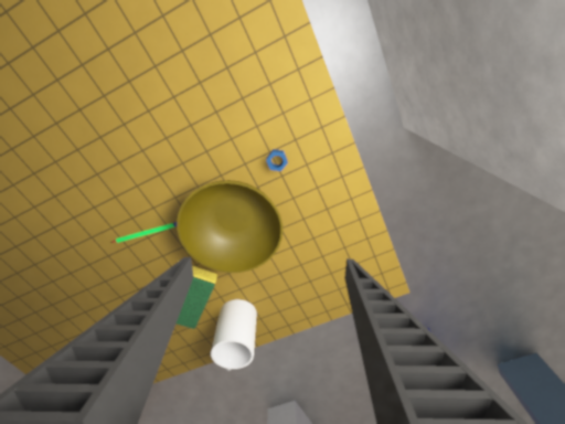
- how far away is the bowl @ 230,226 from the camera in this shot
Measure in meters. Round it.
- 0.46 meters
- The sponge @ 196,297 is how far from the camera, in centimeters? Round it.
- 49 centimeters
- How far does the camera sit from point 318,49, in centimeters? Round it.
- 36 centimeters
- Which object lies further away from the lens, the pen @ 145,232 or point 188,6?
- the pen @ 145,232
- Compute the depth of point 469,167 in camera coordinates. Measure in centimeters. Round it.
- 130 centimeters
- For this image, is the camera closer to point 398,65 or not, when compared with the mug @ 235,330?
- no
